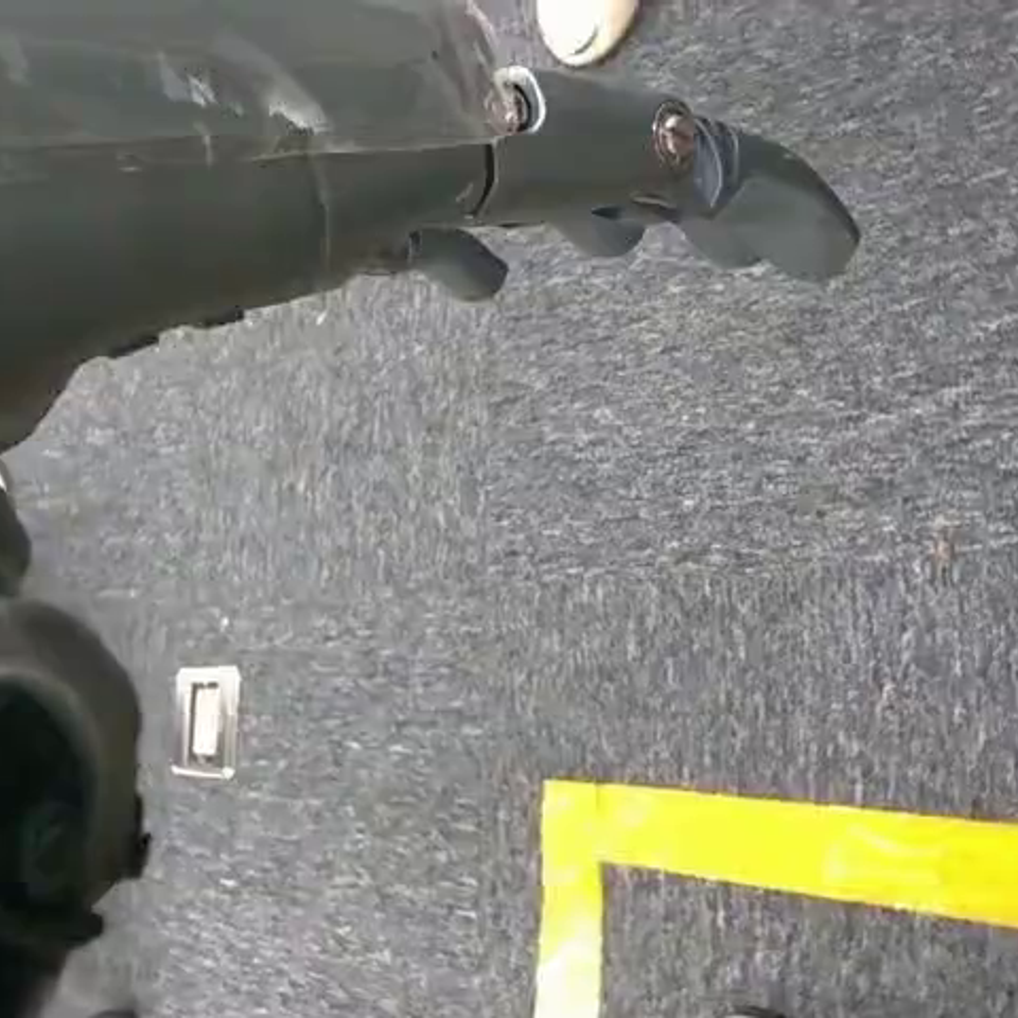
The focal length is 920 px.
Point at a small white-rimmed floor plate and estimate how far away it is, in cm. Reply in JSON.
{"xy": [206, 747], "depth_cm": 99.1}
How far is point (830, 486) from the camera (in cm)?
64.0
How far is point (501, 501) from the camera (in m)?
0.804
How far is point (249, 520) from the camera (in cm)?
99.7
